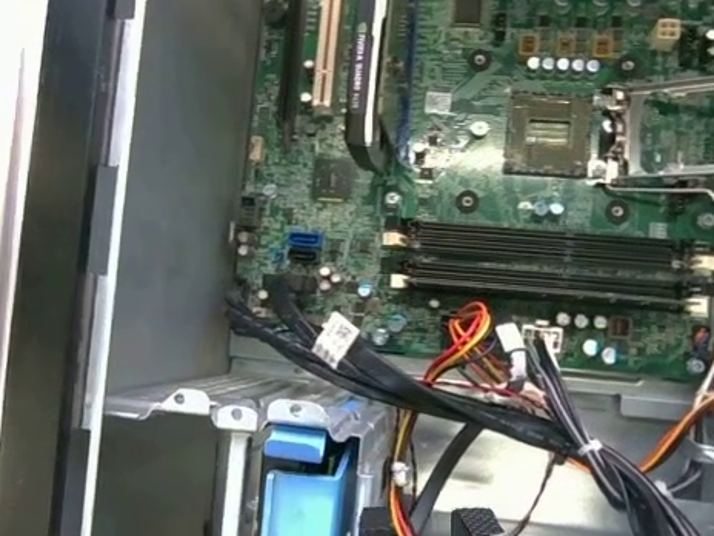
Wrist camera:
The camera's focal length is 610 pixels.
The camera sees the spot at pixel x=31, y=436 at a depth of 17 cm.
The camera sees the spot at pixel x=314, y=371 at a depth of 26 cm.
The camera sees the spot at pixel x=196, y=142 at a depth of 27 cm.
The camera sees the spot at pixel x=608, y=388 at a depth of 30 cm.
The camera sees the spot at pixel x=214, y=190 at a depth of 30 cm.
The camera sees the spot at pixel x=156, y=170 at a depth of 24 cm.
